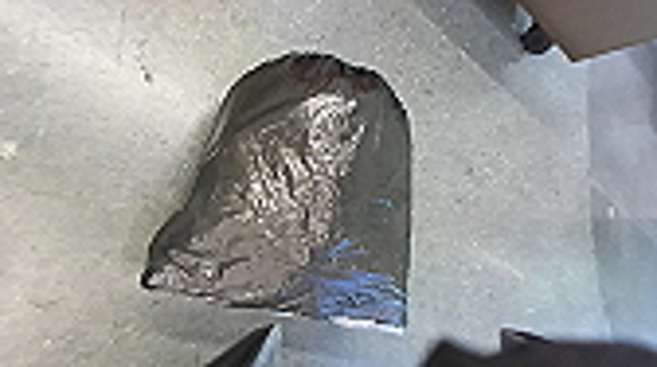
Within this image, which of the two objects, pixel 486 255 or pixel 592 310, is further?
pixel 592 310

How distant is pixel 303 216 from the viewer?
378 millimetres

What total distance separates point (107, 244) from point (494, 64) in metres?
0.936

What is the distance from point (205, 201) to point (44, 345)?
26.8 cm

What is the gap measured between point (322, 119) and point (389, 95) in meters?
0.113

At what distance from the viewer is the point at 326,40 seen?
644 mm

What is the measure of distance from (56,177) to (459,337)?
2.528 ft

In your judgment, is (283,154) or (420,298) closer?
(283,154)

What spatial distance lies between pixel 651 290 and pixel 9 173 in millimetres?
1958

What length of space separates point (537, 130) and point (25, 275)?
3.780 ft

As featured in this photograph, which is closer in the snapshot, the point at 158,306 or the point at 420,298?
the point at 158,306

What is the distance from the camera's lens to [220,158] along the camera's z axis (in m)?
0.364

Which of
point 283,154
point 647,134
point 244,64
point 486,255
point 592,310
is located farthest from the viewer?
point 647,134

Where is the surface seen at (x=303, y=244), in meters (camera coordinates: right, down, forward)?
(-0.027, 0.064, 0.377)

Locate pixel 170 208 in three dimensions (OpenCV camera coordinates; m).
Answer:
(-0.216, 0.035, 0.485)

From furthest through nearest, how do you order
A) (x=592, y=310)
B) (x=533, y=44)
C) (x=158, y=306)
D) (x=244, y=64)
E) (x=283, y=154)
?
(x=592, y=310)
(x=533, y=44)
(x=244, y=64)
(x=158, y=306)
(x=283, y=154)

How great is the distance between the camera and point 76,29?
1.490 ft

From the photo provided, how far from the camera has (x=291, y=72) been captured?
40.5 centimetres

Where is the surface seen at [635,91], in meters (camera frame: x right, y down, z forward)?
(1.287, -0.387, 1.484)

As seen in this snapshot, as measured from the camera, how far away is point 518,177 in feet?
3.079

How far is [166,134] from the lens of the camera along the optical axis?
0.495 m

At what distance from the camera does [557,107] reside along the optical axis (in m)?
1.089

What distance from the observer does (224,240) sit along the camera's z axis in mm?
347
